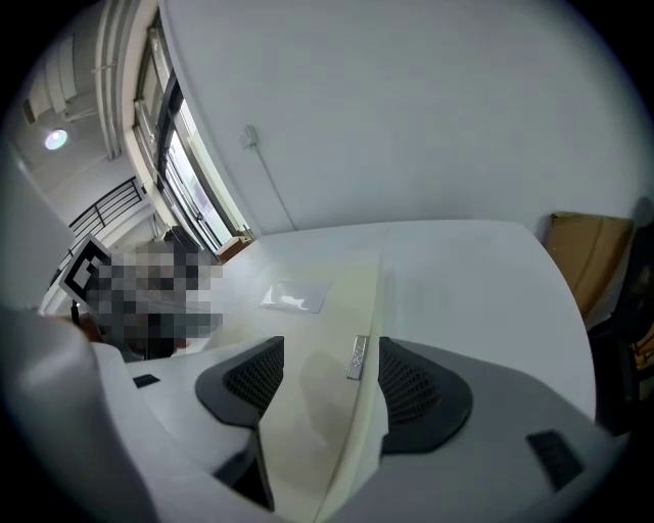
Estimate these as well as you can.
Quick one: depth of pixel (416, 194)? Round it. Its depth is about 44 cm.
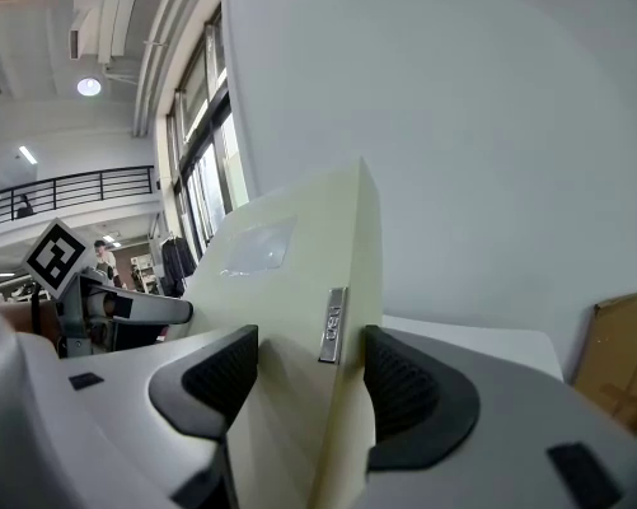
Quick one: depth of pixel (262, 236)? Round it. Its depth is about 16 cm.
